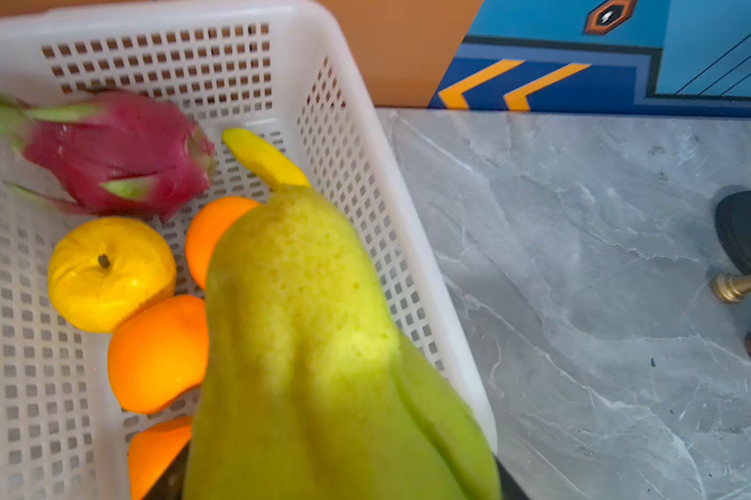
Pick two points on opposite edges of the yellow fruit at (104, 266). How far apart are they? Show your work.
Real size ≈ 6.4 cm
Opposite edges: (80, 226), (133, 314)
Size in pixels = √((133 - 80)² + (314 - 226)²) = 103 px
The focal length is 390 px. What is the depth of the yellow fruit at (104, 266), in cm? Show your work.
Distance = focal length · real size / size in pixels = 390 · 6.4 / 103 = 24.2 cm
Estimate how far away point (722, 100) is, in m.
0.522
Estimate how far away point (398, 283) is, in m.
0.272
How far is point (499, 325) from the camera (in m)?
0.359
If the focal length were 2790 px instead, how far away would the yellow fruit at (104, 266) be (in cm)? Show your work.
Distance = focal length · real size / size in pixels = 2790 · 6.4 / 103 = 173.4 cm
